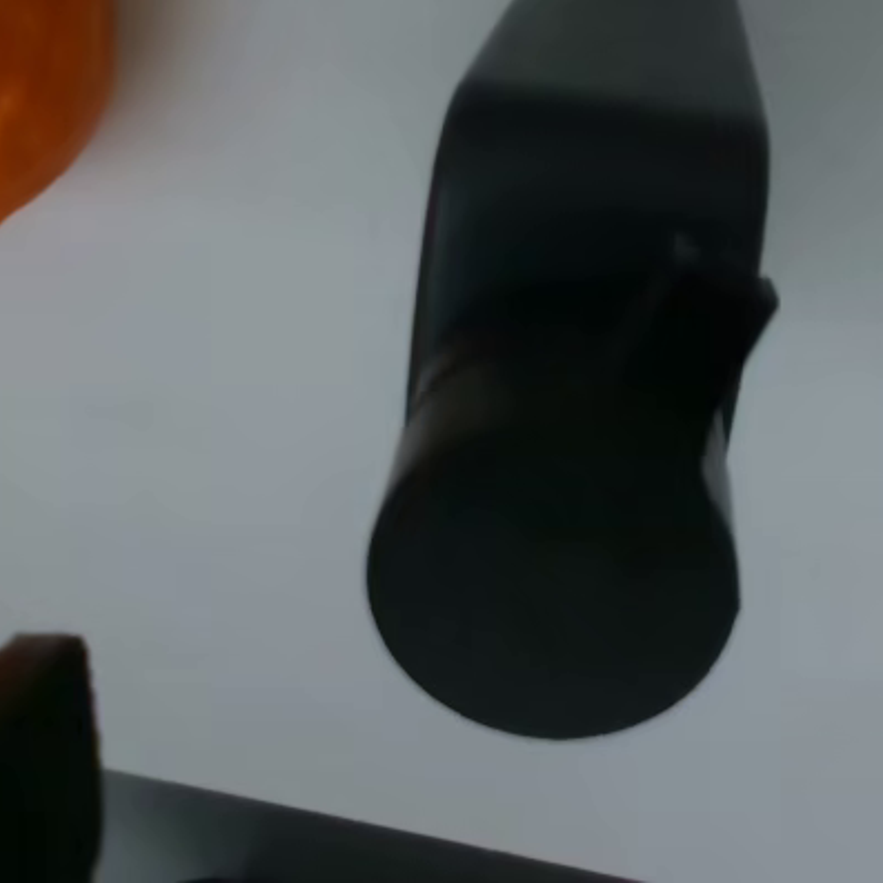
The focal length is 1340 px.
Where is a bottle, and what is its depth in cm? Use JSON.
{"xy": [574, 350], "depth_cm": 12.1}
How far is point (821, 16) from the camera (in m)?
0.224
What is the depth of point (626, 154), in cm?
13.3
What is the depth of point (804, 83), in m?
0.229
